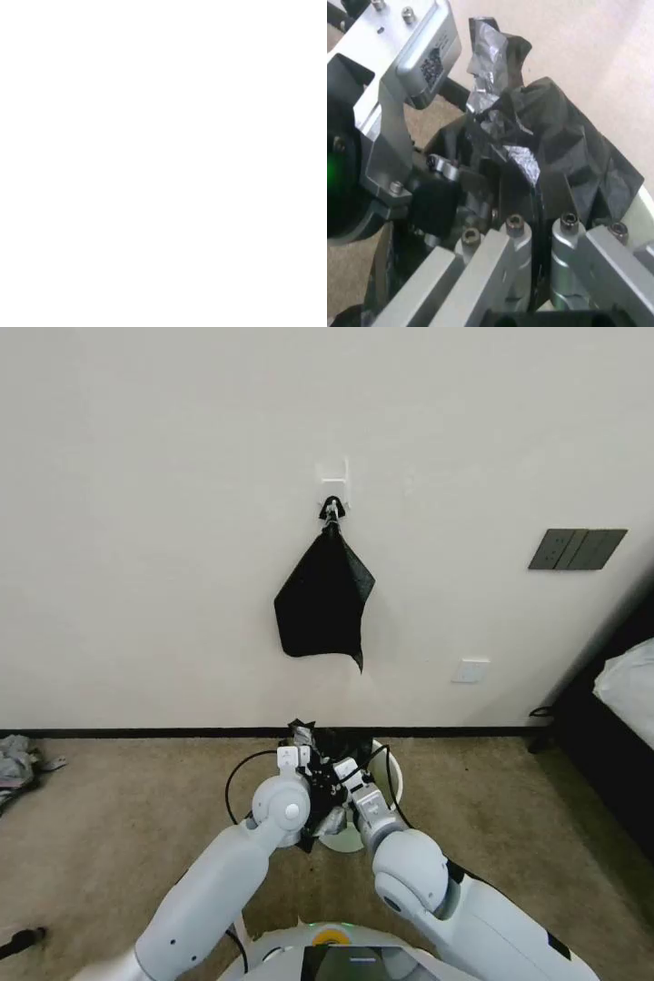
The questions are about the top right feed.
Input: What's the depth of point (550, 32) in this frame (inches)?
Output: about 16 in
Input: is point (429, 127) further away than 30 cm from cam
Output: yes
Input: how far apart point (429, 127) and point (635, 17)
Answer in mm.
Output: about 475 mm
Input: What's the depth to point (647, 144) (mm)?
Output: about 433 mm
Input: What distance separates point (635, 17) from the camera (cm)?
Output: about 33 cm
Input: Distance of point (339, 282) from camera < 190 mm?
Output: no
